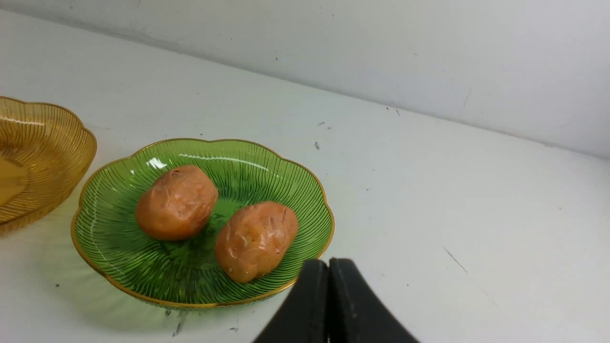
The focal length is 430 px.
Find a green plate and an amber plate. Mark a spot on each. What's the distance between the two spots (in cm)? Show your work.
Green plate: at (168, 272), depth: about 40.9 cm
Amber plate: at (47, 142), depth: about 51.5 cm
Difference across the image: about 22.2 cm
Depth difference = 51.5 - 40.9 = 10.6 cm
Total distance = sqrt(difference across the image^2 + depth difference^2) = sqrt(22.2^2 + 10.6^2) = 24.6 cm
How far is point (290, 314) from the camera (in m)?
0.086
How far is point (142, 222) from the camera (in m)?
0.404
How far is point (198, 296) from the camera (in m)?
0.390
